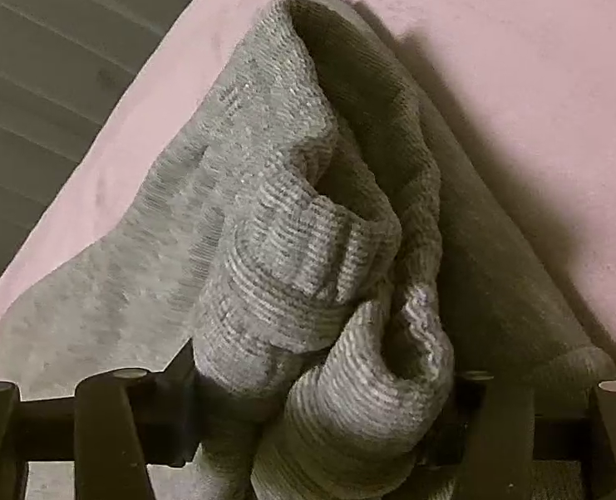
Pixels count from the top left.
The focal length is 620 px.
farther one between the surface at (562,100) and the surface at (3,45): surface at (3,45)
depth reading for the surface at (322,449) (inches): 4
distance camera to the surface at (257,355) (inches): 4
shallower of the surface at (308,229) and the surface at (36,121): surface at (308,229)
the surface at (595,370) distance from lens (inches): 5
